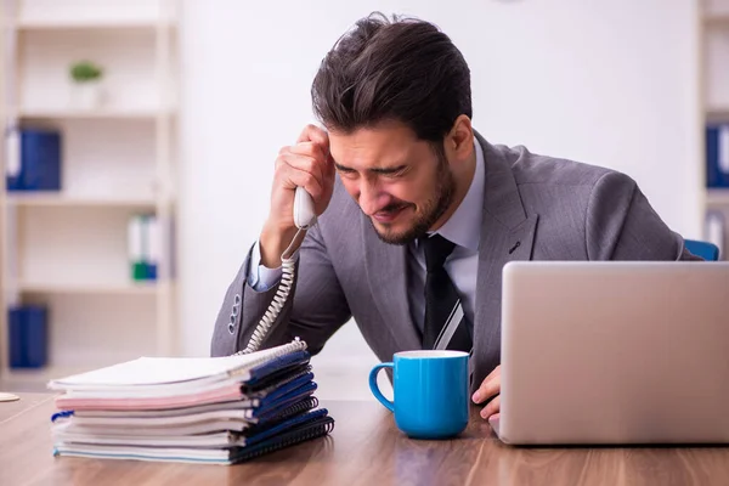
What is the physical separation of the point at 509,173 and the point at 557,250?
20cm

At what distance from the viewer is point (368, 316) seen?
201cm

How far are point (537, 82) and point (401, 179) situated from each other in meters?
2.65

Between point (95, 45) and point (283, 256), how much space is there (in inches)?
125

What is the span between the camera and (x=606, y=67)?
14.0 feet

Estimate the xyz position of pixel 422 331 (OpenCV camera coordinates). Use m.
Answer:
(0.12, 0.18, 1.95)

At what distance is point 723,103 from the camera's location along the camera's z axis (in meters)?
4.27

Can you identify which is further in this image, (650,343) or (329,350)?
(329,350)

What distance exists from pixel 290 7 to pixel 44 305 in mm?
1827

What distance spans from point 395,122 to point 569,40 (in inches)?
107

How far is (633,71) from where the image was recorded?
4.26 m

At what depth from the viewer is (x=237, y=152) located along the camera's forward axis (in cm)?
451

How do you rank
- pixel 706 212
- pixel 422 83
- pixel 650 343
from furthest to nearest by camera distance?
pixel 706 212 > pixel 422 83 > pixel 650 343

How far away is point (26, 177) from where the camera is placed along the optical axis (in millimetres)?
4508

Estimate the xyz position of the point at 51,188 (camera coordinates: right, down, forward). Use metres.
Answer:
(-1.46, -0.25, 4.57)

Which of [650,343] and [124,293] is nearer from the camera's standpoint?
[650,343]

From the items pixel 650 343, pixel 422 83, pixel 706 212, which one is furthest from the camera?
pixel 706 212

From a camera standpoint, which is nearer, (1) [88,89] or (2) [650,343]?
(2) [650,343]

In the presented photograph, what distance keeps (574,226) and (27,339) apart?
3.37 m

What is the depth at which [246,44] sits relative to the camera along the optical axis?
4508mm

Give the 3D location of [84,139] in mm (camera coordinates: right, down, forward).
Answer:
(-1327, -492, 4625)

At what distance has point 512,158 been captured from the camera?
2.03 metres

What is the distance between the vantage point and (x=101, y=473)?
115cm
